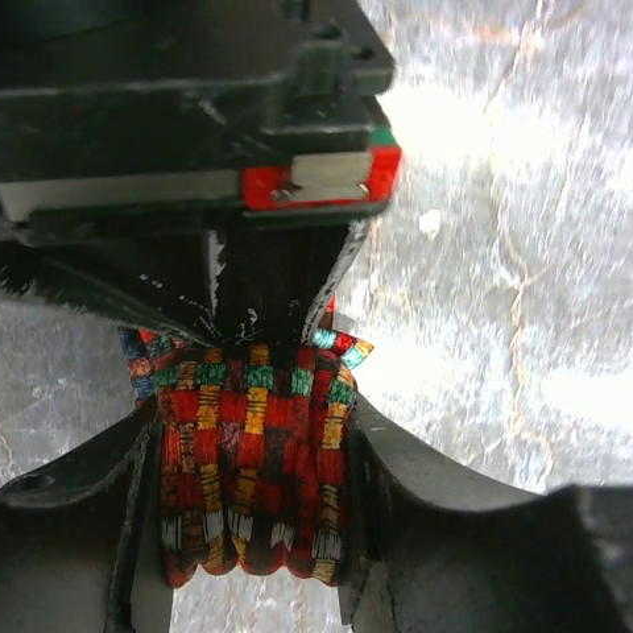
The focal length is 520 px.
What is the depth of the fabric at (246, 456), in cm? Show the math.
Physical size ≈ 4.7 cm
Opposite edges: (246, 346), (246, 570)
Size in the image = 570 - 346 = 224 px
Distance = focal length * physical size / size in the image = 520 * 4.7 / 224 = 10.9 cm
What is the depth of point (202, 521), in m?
0.103
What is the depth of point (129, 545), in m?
0.071
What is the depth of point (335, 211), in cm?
6.9
